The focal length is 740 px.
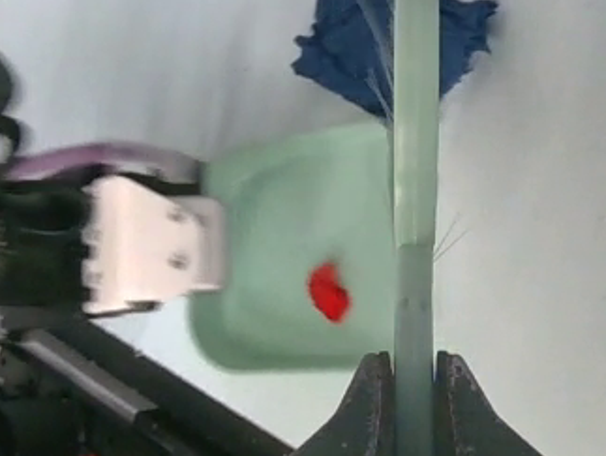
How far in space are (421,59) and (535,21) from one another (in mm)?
283

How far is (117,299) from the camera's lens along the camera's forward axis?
33.4 centimetres

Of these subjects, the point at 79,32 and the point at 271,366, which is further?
the point at 79,32

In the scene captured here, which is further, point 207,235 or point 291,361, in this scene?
point 291,361

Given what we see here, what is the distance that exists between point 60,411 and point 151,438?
0.248 ft

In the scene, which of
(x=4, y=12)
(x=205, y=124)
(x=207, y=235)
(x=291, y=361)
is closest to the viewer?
(x=207, y=235)

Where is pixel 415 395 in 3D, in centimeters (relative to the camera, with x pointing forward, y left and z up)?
(11.3, -1.8, -2.6)

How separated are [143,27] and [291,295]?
24.3cm

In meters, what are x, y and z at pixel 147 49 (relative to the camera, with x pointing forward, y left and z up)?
(0.570, 0.110, 0.129)

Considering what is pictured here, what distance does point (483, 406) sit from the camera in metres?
0.11

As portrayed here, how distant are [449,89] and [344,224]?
101 millimetres

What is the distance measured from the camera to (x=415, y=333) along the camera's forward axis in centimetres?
12.5

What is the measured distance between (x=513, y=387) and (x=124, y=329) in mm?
309

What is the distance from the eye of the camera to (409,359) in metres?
0.12

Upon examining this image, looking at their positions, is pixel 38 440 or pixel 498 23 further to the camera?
pixel 38 440

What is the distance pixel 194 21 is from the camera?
1.779 feet

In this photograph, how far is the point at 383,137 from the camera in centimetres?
43.7

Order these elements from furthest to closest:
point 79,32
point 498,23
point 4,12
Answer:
point 4,12 → point 79,32 → point 498,23

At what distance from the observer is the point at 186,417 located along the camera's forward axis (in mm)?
534

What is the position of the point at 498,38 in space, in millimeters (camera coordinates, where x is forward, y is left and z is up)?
(398, -107, 104)

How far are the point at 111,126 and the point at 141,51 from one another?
61 mm

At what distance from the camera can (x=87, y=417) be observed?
57.2 centimetres

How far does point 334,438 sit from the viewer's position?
0.10 metres
